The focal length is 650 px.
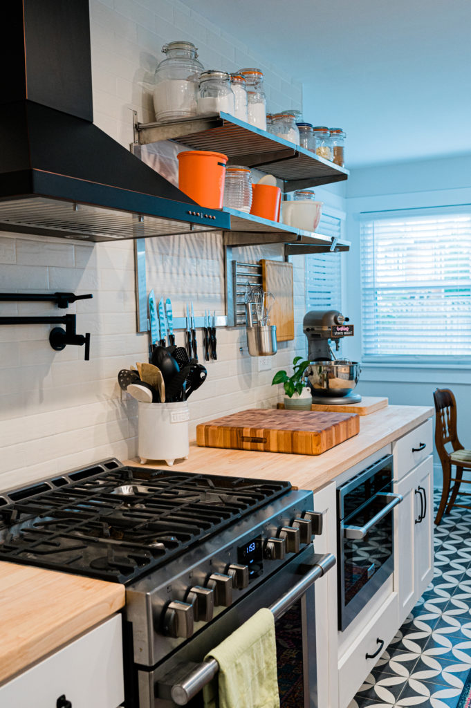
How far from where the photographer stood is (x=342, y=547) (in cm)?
206

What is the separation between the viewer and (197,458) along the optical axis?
2.12 m

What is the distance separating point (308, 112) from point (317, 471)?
2754 mm

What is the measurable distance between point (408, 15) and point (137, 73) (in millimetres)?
1207

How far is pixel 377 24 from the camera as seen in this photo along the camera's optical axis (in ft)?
8.84

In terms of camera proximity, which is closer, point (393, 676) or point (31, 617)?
point (31, 617)

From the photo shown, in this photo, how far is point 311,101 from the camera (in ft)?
12.2

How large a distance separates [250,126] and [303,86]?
1502mm

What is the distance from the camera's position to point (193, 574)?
1227 mm

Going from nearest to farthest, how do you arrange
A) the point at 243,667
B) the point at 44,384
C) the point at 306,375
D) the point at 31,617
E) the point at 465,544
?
the point at 31,617 → the point at 243,667 → the point at 44,384 → the point at 306,375 → the point at 465,544

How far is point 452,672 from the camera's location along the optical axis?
8.25 feet

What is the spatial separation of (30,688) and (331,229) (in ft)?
15.7

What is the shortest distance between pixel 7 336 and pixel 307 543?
36.9 inches

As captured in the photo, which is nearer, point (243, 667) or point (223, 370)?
point (243, 667)

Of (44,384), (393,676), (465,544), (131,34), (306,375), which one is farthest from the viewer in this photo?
(465,544)

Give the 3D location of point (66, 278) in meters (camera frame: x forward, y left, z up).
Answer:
(1.87, 0.49, 0.22)

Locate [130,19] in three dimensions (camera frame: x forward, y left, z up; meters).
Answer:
(2.13, 0.34, 1.10)

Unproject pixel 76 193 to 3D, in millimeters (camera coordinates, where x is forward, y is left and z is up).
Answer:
(1282, 314, 317)

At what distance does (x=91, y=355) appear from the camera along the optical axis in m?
1.97

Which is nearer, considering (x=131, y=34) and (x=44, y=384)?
(x=44, y=384)

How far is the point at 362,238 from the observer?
5.57 meters

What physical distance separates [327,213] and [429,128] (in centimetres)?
115

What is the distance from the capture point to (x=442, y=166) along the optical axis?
518 cm
